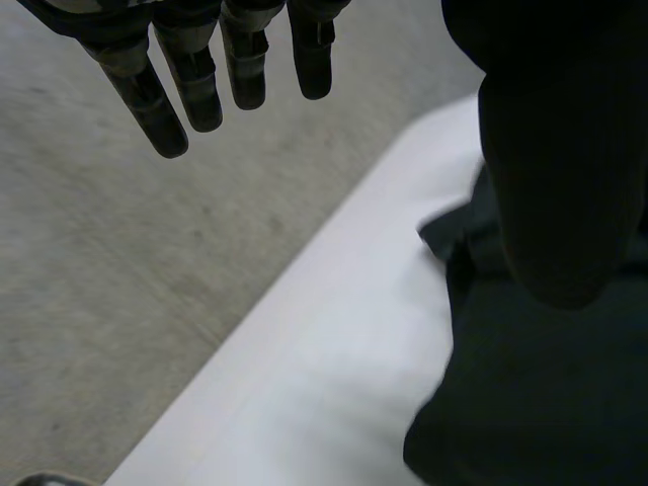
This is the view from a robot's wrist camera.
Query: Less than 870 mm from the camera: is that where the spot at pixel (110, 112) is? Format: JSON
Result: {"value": true}
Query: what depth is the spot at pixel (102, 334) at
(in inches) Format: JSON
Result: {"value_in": 21.2}
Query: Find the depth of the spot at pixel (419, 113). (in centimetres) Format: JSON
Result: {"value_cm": 93.3}
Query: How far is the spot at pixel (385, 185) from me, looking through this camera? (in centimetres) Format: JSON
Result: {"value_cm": 73.2}
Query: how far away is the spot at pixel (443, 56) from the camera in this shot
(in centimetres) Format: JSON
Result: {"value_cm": 99.6}
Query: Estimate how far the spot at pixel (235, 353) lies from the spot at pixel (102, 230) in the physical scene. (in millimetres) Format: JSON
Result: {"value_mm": 252}
